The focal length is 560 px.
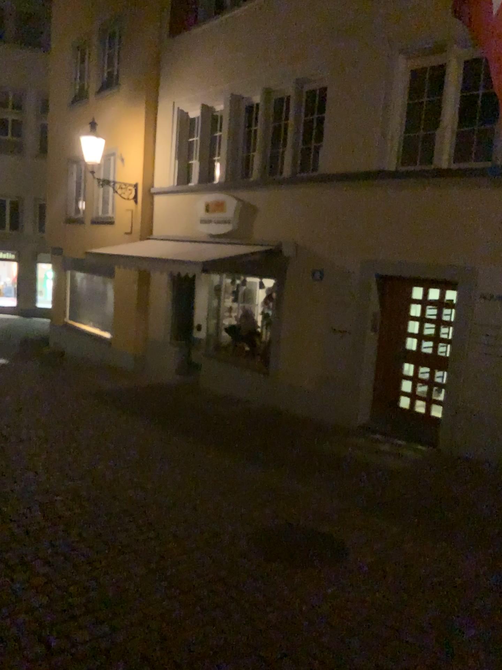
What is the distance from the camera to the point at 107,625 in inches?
111

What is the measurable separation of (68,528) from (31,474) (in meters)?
1.26

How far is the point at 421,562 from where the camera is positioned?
3832 millimetres

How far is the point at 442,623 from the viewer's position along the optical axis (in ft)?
10.2

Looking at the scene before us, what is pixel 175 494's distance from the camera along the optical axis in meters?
4.75

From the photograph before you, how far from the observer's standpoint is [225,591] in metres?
3.25

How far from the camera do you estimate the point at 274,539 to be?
4.03 meters

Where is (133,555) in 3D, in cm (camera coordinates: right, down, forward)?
(-75, 146, 361)

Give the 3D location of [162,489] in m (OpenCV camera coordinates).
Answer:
(-0.76, 1.40, 4.85)

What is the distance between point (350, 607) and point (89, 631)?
1.43 m

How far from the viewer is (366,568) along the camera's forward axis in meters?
3.69

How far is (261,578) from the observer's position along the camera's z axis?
3438mm

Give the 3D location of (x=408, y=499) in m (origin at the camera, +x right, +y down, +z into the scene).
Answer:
(1.40, 1.53, 5.00)

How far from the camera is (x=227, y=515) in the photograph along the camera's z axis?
439 cm
